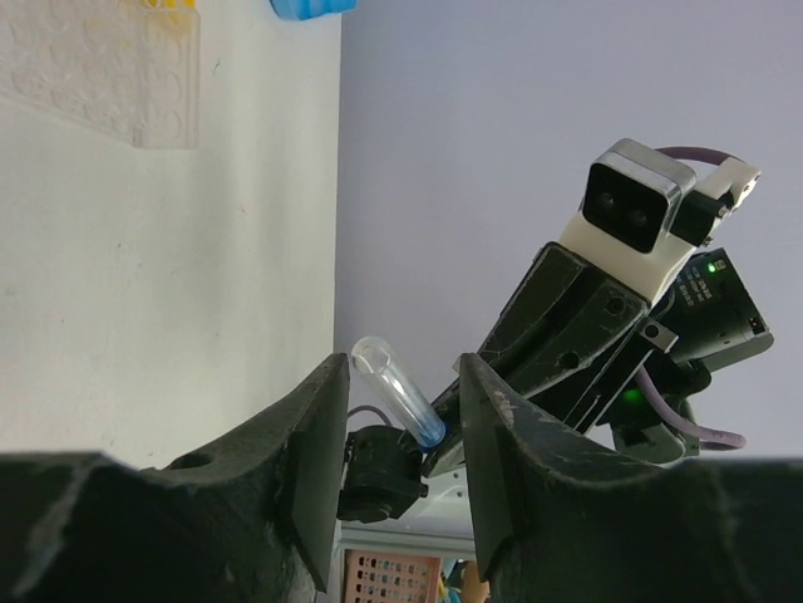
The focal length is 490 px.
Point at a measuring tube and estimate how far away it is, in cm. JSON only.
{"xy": [374, 358], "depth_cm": 14.2}
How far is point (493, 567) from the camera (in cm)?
9.1
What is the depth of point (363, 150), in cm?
77.2
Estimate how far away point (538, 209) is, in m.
0.756
